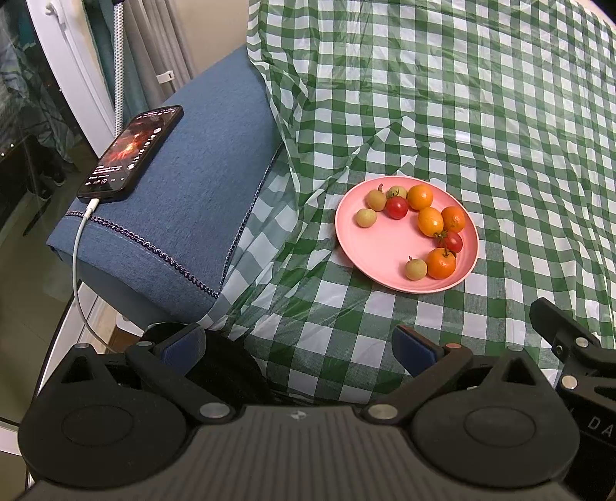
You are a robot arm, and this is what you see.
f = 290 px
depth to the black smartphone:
26 centimetres
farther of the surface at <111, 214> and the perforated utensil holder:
perforated utensil holder not found
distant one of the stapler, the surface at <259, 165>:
no stapler in this image
